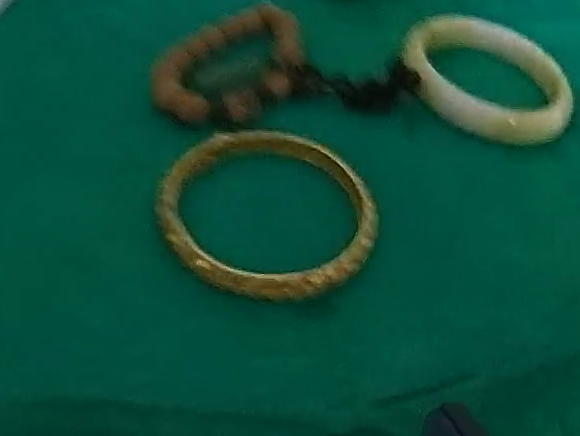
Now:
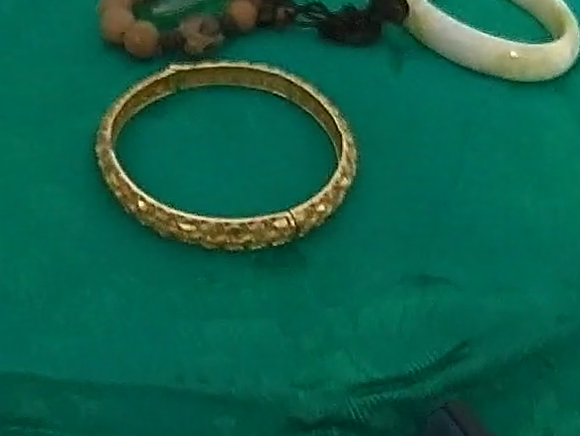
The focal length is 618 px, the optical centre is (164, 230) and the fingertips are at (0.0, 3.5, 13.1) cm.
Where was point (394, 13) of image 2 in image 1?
[408, 83]
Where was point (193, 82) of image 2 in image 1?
[237, 150]
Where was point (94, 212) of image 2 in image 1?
[158, 267]
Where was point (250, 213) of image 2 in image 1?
[290, 270]
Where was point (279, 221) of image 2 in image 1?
[314, 277]
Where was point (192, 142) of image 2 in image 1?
[237, 205]
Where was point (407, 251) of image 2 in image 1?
[418, 298]
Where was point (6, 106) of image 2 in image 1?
[71, 169]
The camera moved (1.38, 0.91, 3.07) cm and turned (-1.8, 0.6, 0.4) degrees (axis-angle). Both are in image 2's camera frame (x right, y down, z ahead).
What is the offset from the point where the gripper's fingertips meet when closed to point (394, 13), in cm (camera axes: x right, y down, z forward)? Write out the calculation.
Same point in image 1: (408, 83)
Lens distortion: too large to triangulate
Depth by eye ≈ 19.0 cm
Right of the camera ≈ 7.8 cm
Down from the camera ≈ -7.3 cm
Offset = (right, down, depth) - fingertips = (7.8, -7.3, 19.0) - (0.0, 3.5, 13.1) = (7.8, -10.8, 5.9) cm
Between the fingers? no
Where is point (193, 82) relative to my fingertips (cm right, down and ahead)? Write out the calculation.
Same point in image 1: (237, 150)
Lens distortion: small
Without the rotation = (237, 150) rotated by (1.8, -0.6, -0.4) degrees = (230, 130)
Disparity in y = 130 - 82 = 48 px
Pixels from centre = 130 - 230 = -100 px
Depth = (focal length * move down - pixels from centre * move ahead) / disparity = (618 * 0.91 - (-100) * 3.07) / 48 = (562.38 - (-307)) / 48 = 869.38 / 48 = 18.1 cm
Right of the camera = (x - centre x) * depth / focal length = (193 - 164) * 18.1 / 618 = 0.8 cm
Down from the camera = (y - centre y) * depth / focal length = (82 - 230) * 18.1 / 618 = -4.3 cm
Offset = (right, down, depth) - fingertips = (0.8, -4.3, 18.1) - (0.0, 3.5, 13.1) = (0.8, -7.8, 5.0) cm
Between the fingers? no
